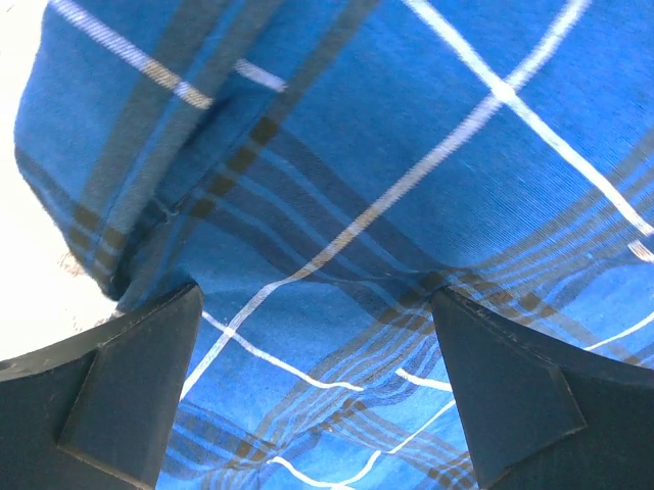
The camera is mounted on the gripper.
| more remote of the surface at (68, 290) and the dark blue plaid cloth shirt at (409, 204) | The surface at (68, 290) |
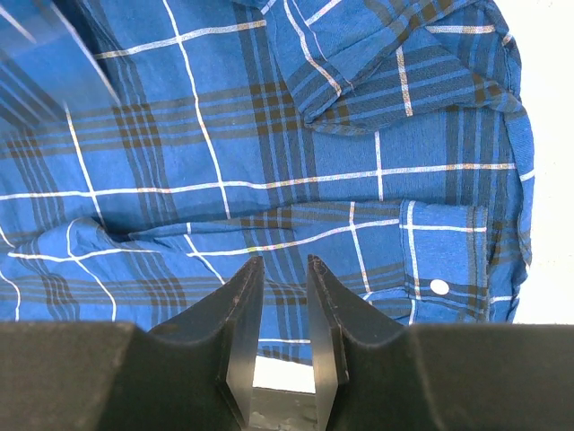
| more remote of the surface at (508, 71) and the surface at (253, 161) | The surface at (253, 161) |
